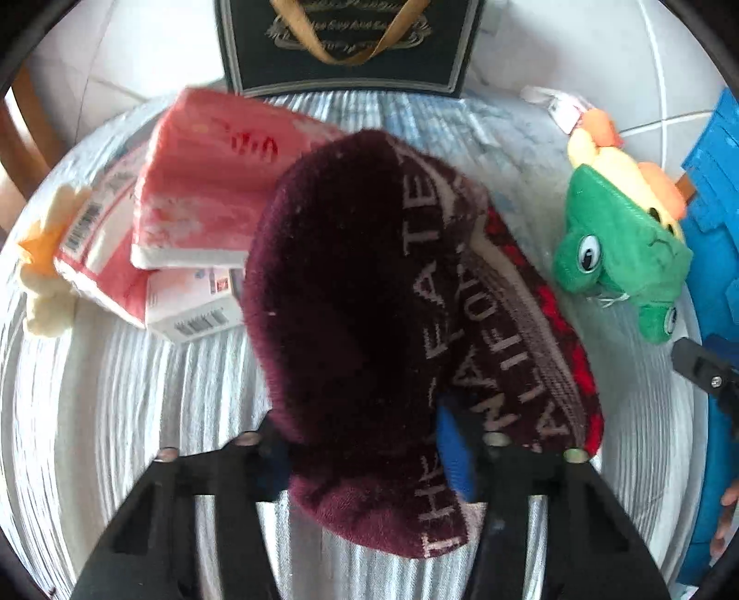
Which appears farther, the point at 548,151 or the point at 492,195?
the point at 548,151

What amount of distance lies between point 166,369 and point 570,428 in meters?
0.20

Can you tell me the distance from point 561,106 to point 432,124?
26.8cm

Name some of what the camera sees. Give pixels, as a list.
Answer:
- maroon knit hat (360,323)

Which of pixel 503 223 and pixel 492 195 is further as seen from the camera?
pixel 492 195

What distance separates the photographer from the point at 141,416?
0.11 meters

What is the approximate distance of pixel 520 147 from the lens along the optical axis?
0.23 metres

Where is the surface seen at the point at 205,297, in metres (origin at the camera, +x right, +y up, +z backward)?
(-0.071, 0.006, -0.110)

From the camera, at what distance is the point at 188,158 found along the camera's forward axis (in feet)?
0.21

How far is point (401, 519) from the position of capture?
7.9cm

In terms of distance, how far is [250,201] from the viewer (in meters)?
0.08

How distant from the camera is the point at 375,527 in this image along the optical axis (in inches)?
3.08

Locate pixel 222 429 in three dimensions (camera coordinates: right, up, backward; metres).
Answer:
(-0.070, -0.057, -0.116)

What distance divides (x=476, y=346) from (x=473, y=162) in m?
0.18

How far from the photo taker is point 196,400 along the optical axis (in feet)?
0.39

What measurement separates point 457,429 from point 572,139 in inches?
9.44

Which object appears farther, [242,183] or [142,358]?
[142,358]

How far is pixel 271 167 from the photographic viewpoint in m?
0.08
